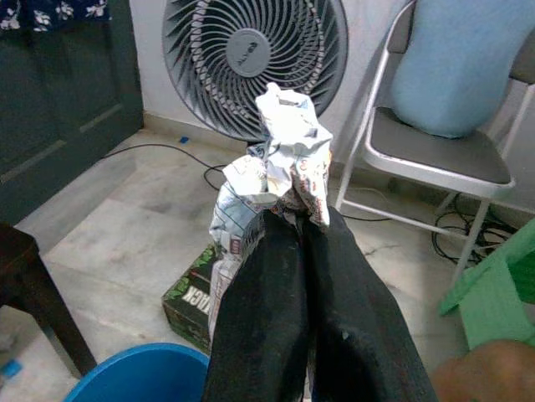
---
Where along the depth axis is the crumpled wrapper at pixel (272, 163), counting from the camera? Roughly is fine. about 7 cm
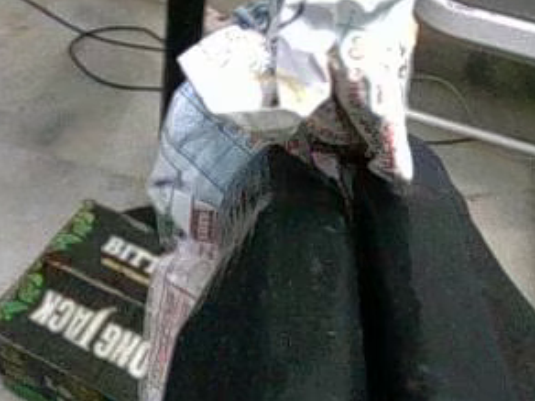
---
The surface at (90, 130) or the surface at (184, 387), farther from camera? the surface at (90, 130)
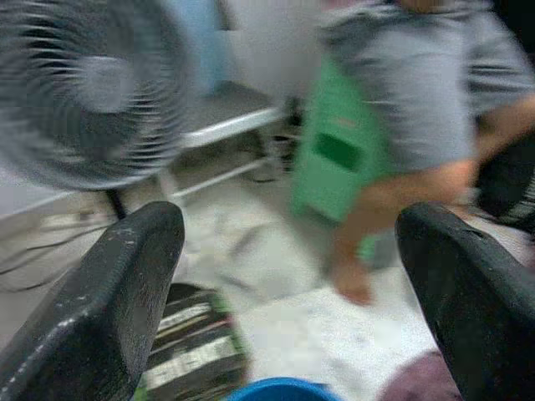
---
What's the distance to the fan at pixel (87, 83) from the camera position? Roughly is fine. about 37 cm
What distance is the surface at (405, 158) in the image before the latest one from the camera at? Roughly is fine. about 7 cm
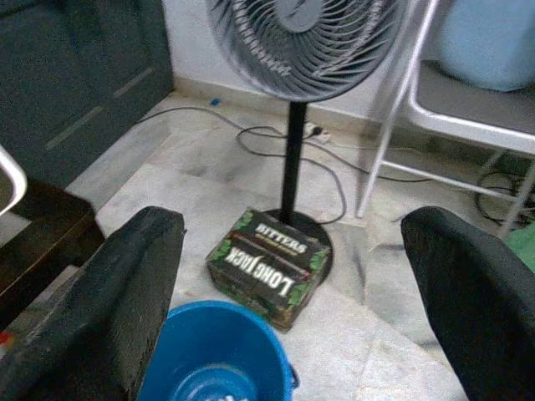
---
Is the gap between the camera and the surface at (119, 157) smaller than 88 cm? no
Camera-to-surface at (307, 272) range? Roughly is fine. about 73 cm
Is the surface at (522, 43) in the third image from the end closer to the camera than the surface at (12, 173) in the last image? no
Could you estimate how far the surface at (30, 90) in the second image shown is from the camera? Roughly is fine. about 114 cm
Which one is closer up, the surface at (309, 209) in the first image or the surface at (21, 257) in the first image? the surface at (309, 209) in the first image
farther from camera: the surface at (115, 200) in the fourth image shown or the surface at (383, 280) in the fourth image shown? the surface at (115, 200) in the fourth image shown
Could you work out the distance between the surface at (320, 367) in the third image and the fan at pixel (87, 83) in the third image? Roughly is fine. about 75 cm
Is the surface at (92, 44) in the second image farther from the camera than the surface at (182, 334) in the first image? yes
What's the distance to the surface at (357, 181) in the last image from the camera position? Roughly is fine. about 111 cm
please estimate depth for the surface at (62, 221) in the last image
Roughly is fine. about 47 cm
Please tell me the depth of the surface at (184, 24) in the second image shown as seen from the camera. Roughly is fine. about 68 cm
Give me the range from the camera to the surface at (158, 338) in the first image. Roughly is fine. about 80 cm
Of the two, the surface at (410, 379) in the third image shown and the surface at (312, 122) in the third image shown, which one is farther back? the surface at (312, 122) in the third image shown
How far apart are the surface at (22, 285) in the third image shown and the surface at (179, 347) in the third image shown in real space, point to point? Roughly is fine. about 54 cm
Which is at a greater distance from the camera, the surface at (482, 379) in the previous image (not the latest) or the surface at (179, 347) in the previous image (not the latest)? the surface at (179, 347) in the previous image (not the latest)
